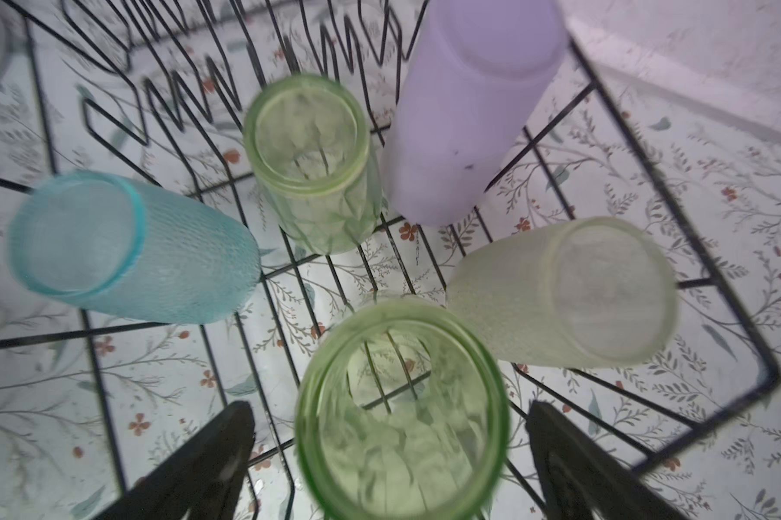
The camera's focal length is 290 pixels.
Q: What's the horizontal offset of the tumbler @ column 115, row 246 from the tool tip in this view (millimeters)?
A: Maybe 115mm left.
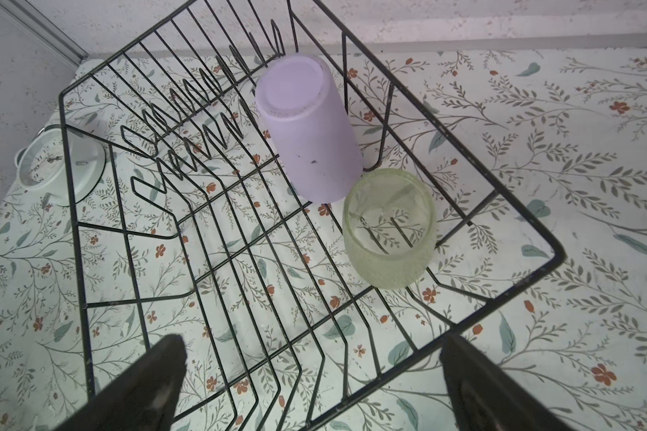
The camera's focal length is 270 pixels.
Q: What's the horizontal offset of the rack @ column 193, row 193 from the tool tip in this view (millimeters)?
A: Maybe 172mm left.
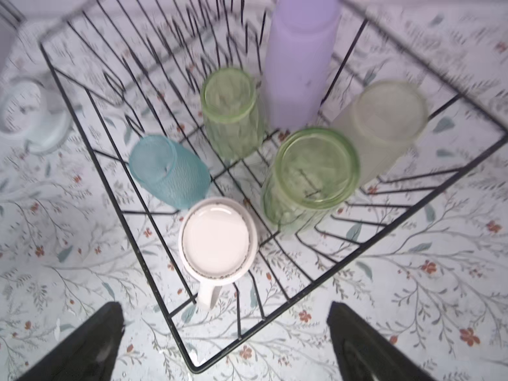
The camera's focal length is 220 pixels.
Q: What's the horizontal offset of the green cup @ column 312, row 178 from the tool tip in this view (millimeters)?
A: Maybe 64mm right.
